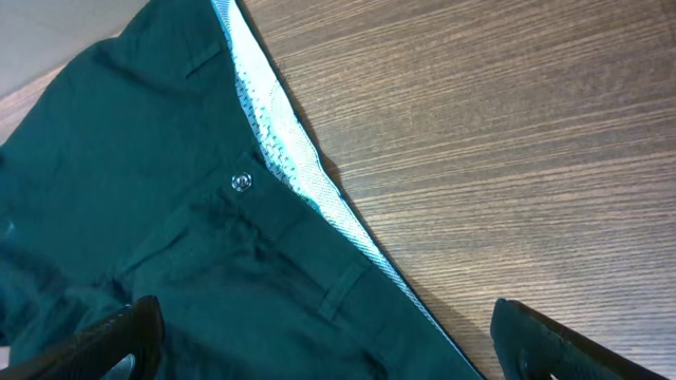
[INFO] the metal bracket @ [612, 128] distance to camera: not in this picture
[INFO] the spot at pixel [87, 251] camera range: 34.4 cm
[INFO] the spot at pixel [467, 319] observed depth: 20.4 cm
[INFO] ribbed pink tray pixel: can't see any ribbed pink tray
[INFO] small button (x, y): [242, 182]
